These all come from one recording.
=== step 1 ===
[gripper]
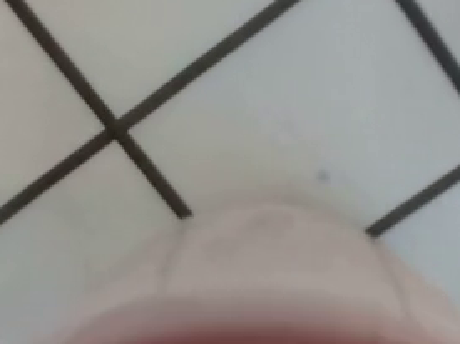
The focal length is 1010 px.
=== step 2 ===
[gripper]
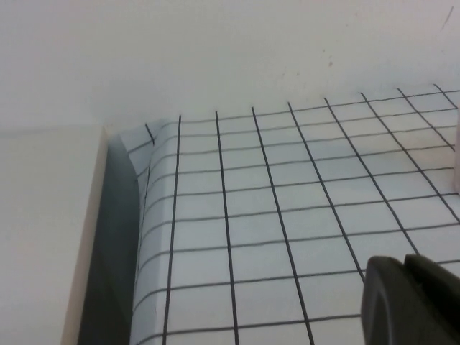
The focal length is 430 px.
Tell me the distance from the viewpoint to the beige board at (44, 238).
0.449 metres.

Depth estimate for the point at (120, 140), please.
0.642 metres.

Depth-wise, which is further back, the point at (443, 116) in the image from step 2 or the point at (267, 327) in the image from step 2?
The point at (443, 116) in the image from step 2.

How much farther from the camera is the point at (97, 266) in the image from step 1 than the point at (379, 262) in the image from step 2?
0.094 metres.

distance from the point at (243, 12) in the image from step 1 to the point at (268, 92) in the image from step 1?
0.016 metres.

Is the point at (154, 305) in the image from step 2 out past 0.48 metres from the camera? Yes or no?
No.

